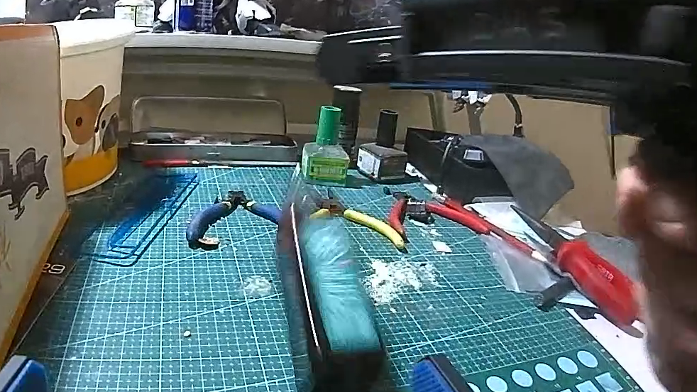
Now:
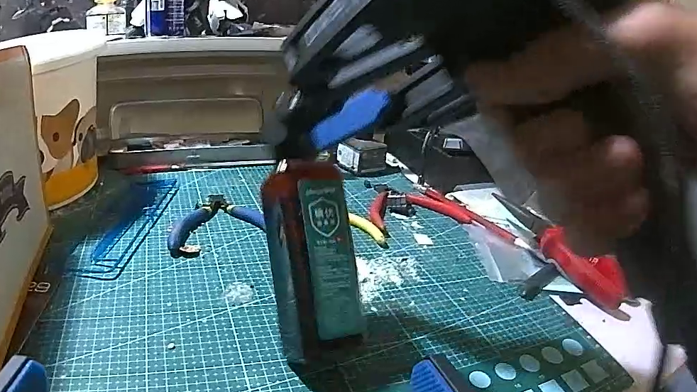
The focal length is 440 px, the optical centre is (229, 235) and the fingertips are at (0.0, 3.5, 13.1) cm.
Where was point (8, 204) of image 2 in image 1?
[28, 181]
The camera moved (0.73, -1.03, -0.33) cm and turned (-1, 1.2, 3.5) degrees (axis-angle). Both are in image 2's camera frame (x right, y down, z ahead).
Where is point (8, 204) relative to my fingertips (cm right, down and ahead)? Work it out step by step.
In image 1: (28, 181)
Lens distortion: large, but it has little effect on this depth
Without the rotation = (28, 181) rotated by (1, -1.2, -3.5) degrees = (13, 185)
Disparity in y = 185 - 204 = -19 px
Pixels from centre = 185 - 235 = -50 px
Depth = (focal length × move down - pixels from centre × move ahead) / disparity = (440 × (-1.03) - (-50) × (-0.33)) / (-19) = (-453.2 - 16.5) / (-19) = -469.7 / (-19) = 24.7 cm
Right of the camera ≈ -13.7 cm
Down from the camera ≈ -1.9 cm
From the fingertips = (right, down, depth) - fingertips = (-13.7, -1.9, 24.7) - (0.0, 3.5, 13.1) = (-13.7, -5.4, 11.6) cm
Between the fingers? no
